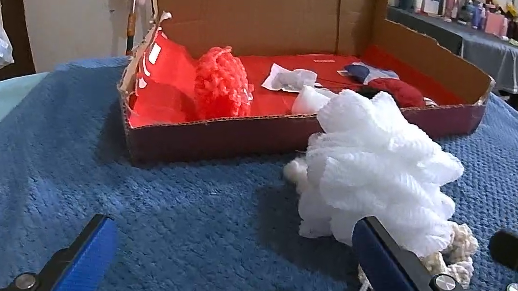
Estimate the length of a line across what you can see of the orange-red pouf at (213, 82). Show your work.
Real size ~ 4.7 cm
Edge pixels: (194, 84), (248, 80)
Apparent size = sqrt((248 - 194)**2 + (84 - 80)**2) = 54 px
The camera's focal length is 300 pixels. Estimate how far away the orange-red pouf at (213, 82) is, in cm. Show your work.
Distance = focal length * real size / apparent size = 300 * 4.7 / 54 = 26.1 cm
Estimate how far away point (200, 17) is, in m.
0.408
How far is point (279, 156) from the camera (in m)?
0.232
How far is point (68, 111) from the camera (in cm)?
30.2
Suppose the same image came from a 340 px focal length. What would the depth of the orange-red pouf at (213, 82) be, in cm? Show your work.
Distance = focal length * real size / apparent size = 340 * 4.7 / 54 = 29.6 cm
